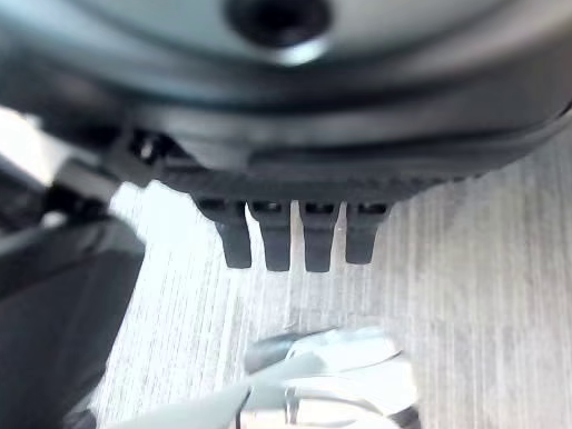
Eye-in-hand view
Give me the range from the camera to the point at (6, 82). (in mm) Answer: 51
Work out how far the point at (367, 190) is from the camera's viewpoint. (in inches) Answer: 3.4
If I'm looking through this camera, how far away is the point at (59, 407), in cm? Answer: 5.8
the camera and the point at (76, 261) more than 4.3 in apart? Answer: nope
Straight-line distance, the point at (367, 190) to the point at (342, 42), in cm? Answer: 4.2
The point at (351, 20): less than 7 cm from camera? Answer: yep
